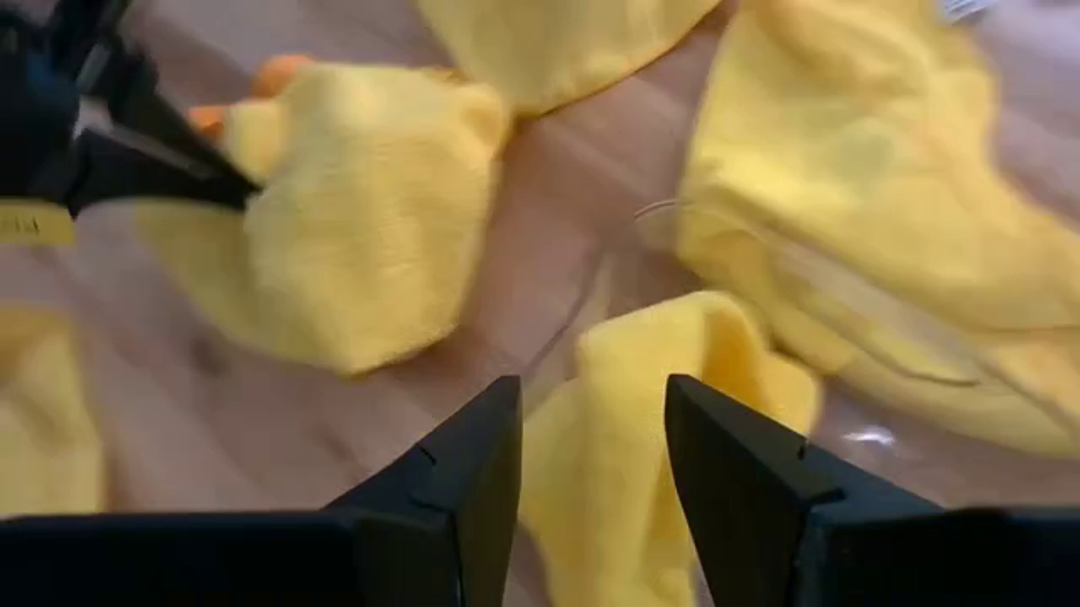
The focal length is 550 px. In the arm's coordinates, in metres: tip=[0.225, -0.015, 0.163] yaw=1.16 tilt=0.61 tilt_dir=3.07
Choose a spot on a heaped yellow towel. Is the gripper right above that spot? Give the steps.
Heaped yellow towel: at (601, 513)
Going straight down, the gripper lands at: (633, 408)
Error right in the picture ~ -0.012 m
Error up in the picture ~ -0.035 m
Picture right, in the arm's axes = (cos(yaw), sin(yaw)) = (cos(1.16), sin(1.16)) = (0.399, 0.917)
Picture up, in the arm's axes = (-sin(yaw), cos(yaw)) = (-0.917, 0.399)
Move = error right * picture right + error up * picture up = -0.012 * (0.399, 0.917) + (-0.035) * (-0.917, 0.399) = (0.027, -0.025) m
Target = tip + move = (0.225, -0.015) + (0.027, -0.025) = (0.252, -0.040) m
Distance to move = sqrt(0.027**2 + (-0.025)**2) = 0.037 m
Lined up (within 0.02 m)? 0.037 >= 0.02, so no
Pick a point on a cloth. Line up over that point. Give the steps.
Cloth: at (841, 162)
Going straight down, the gripper lands at: (633, 408)
Error right in the picture ~ 0.092 m
Error up in the picture ~ 0.113 m
Picture right, in the arm's axes = (cos(yaw), sin(yaw)) = (cos(1.16), sin(1.16)) = (0.399, 0.917)
Picture up, in the arm's axes = (-sin(yaw), cos(yaw)) = (-0.917, 0.399)
Move = error right * picture right + error up * picture up = 0.092 * (0.399, 0.917) + 0.113 * (-0.917, 0.399) = (-0.067, 0.129) m
Target = tip + move = (0.225, -0.015) + (-0.067, 0.129) = (0.158, 0.114) m
Distance to move = sqrt((-0.067)**2 + 0.129**2) = 0.145 m
Lined up before the move (within 0.02 m)? 0.145 >= 0.02, so no
